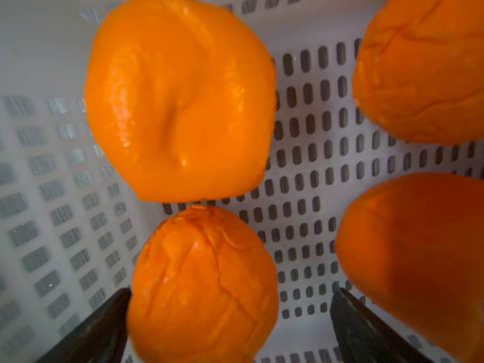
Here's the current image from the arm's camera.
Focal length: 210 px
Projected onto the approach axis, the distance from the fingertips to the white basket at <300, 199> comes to 6 cm.
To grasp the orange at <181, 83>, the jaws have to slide left.
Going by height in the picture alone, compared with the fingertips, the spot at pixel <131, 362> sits lower.
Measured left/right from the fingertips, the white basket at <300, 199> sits 4 cm to the right.
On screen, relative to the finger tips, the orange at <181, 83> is higher.
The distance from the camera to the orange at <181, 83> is 6 cm.
